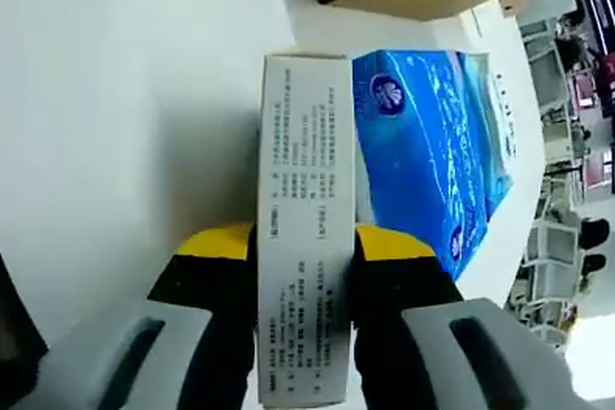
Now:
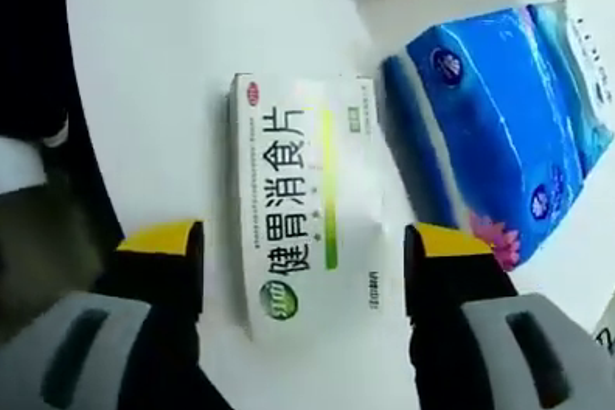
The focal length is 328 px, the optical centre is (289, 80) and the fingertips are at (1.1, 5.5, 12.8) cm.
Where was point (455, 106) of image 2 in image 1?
[389, 136]
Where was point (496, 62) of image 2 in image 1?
[429, 100]
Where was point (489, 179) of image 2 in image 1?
[414, 214]
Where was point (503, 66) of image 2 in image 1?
[436, 104]
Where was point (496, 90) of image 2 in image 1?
[429, 127]
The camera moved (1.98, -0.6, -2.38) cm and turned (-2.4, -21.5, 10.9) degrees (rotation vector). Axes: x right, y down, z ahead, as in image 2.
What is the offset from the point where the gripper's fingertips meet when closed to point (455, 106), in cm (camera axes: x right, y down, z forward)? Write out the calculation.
Match in image 1: (389, 136)
Lens distortion: too large to triangulate
Depth ≈ 14.4 cm
Right of the camera ≈ 8.0 cm
Down from the camera ≈ 1.3 cm
Offset = (right, down, depth) − fingertips = (8.0, 1.3, 14.4) − (1.1, 5.5, 12.8) = (6.9, -4.2, 1.6) cm
Between the fingers? no
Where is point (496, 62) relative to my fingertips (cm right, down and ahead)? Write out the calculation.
Match in image 1: (429, 100)
Lens distortion: too large to triangulate
Depth ≈ 14.6 cm
Right of the camera ≈ 10.7 cm
Down from the camera ≈ -0.9 cm
Offset = (right, down, depth) − fingertips = (10.7, -0.9, 14.6) − (1.1, 5.5, 12.8) = (9.6, -6.4, 1.8) cm
Between the fingers? no
